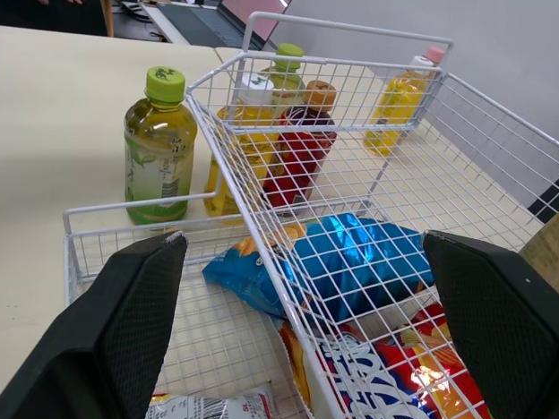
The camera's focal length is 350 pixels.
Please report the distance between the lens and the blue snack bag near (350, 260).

The depth is 25.2 cm.

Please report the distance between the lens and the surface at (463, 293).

The depth is 8.2 cm.

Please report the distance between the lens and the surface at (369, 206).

The depth is 43.2 cm.

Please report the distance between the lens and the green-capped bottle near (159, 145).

The depth is 28.3 cm.

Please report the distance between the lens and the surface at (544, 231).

The depth is 14.7 cm.

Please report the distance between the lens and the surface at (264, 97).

The depth is 30.3 cm.

